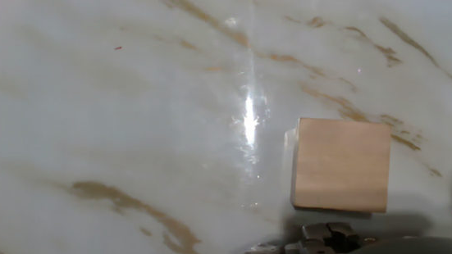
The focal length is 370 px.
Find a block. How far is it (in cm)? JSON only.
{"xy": [342, 151], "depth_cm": 20.1}
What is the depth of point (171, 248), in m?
0.25
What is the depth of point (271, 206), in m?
0.25
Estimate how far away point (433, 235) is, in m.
0.25
